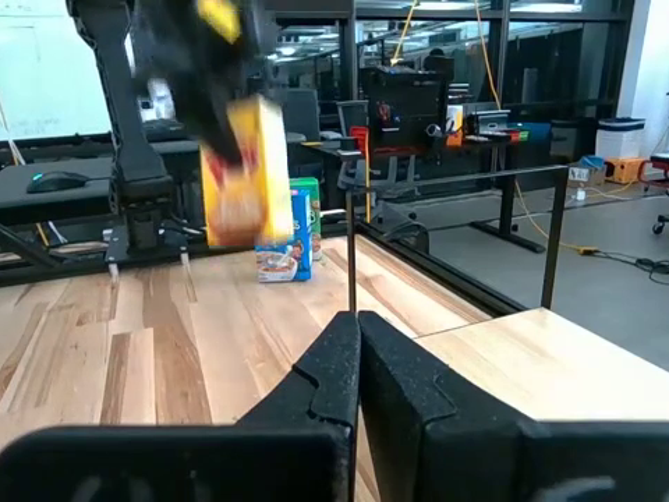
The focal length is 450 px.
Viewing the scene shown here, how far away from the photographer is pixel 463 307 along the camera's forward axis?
1.788ft

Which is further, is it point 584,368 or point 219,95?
point 219,95

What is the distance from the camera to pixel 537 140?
10.910 ft

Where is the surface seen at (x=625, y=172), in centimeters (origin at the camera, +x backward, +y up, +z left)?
(-469.9, 80.2, -295.3)

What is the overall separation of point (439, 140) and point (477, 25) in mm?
1989

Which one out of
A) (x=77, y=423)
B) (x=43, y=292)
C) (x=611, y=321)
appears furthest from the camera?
(x=611, y=321)

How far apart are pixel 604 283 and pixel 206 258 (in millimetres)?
2751

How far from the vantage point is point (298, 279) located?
63.4 cm

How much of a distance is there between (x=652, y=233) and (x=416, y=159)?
198.0cm

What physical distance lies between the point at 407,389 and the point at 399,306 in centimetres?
49.3

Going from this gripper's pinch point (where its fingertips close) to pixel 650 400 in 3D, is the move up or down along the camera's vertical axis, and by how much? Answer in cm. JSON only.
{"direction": "down", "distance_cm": 8.0}

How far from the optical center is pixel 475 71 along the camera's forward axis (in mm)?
4270

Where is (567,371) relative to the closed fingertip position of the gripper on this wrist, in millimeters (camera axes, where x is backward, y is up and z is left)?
(-229, -70, -166)

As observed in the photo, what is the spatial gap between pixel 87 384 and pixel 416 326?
0.339 m

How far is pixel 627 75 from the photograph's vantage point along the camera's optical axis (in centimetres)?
451.3

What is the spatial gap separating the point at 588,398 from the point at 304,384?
30.7 centimetres

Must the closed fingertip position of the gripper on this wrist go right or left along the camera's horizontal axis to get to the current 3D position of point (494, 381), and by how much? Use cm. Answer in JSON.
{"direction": "right", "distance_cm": 10.9}

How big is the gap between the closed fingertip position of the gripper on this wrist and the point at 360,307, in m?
0.446

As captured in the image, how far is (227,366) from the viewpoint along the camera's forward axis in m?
0.441

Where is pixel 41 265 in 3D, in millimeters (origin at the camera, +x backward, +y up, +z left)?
(-681, -23, 457)

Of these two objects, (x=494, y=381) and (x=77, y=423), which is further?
(x=77, y=423)

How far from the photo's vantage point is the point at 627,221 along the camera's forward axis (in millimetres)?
3882

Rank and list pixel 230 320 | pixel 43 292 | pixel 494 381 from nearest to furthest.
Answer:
pixel 494 381 < pixel 230 320 < pixel 43 292

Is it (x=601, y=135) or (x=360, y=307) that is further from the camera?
(x=601, y=135)

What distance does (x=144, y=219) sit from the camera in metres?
0.695

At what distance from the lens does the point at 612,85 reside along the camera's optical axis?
4.623m

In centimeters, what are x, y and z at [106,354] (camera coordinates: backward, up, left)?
(-46.5, -10.9, 24.0)
